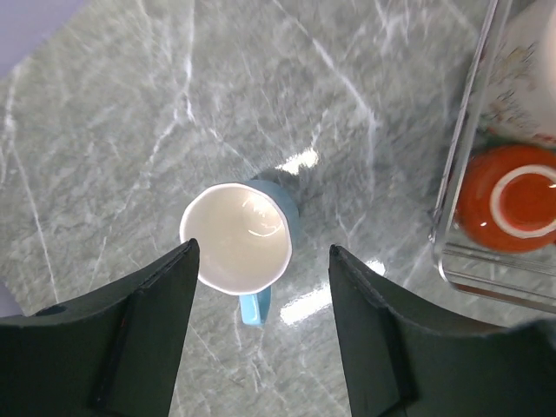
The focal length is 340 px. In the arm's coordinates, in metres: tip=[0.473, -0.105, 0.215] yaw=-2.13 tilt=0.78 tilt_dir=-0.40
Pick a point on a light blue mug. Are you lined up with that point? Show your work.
Light blue mug: at (244, 223)
Where the gripper would land if lowered straight down: (288, 222)
Gap right in the image ≈ -0.059 m
Gap up in the image ≈ -0.018 m
Image right, in the arm's axes = (cos(yaw), sin(yaw)) = (cos(-2.13), sin(-2.13)) = (-0.531, -0.848)
Image up, in the arm's axes = (-sin(yaw), cos(yaw)) = (0.848, -0.531)
Move = gap right × image right + gap up × image up = -0.059 × (-0.531, -0.848) + (-0.018) × (0.848, -0.531) = (0.016, 0.060) m
New position = tip + move = (0.473, -0.105) + (0.016, 0.060) = (0.489, -0.045) m
Length of the move = √(0.016² + 0.060²) = 0.062 m
Lined up (within 0.02 m)? 0.062 ≥ 0.02, so no
